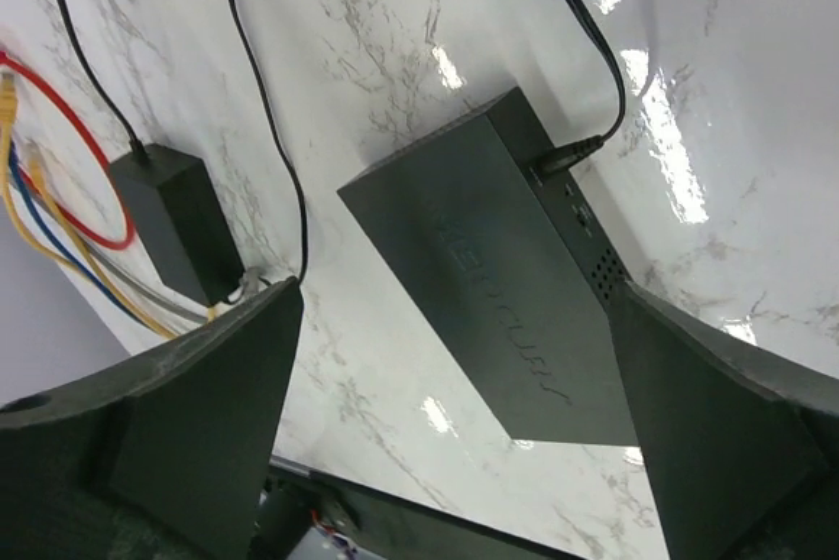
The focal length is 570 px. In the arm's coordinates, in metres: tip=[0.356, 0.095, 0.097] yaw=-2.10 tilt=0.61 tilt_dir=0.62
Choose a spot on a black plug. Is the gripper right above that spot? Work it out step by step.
Black plug: pixel (567, 152)
Going straight down, the gripper lands at: (563, 173)
Error right in the image ≈ 0.001 m
Error up in the image ≈ 0.008 m
Image right, in the arm's axes = (cos(yaw), sin(yaw)) = (cos(-2.10), sin(-2.10)) = (-0.505, -0.863)
Image up, in the arm's axes = (-sin(yaw), cos(yaw)) = (0.863, -0.505)
Move = error right × image right + error up × image up = 0.001 × (-0.505, -0.863) + 0.008 × (0.863, -0.505) = (0.006, -0.005) m
New position = tip + move = (0.356, 0.095) + (0.006, -0.005) = (0.362, 0.090) m
Distance to move = √(0.006² + (-0.005)²) = 0.008 m
Lined up (within 0.02 m)? 0.008 < 0.02, so yes
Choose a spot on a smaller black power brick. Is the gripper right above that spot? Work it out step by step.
Smaller black power brick: pixel (178, 220)
Going straight down, the gripper lands at: (563, 173)
Error right in the image ≈ -0.246 m
Error up in the image ≈ -0.110 m
Image right, in the arm's axes = (cos(yaw), sin(yaw)) = (cos(-2.10), sin(-2.10)) = (-0.505, -0.863)
Image up, in the arm's axes = (-sin(yaw), cos(yaw)) = (0.863, -0.505)
Move = error right × image right + error up × image up = -0.246 × (-0.505, -0.863) + (-0.110) × (0.863, -0.505) = (0.029, 0.268) m
New position = tip + move = (0.356, 0.095) + (0.029, 0.268) = (0.385, 0.363) m
Distance to move = √(0.029² + 0.268²) = 0.270 m
Lined up (within 0.02 m)? 0.270 ≥ 0.02, so no
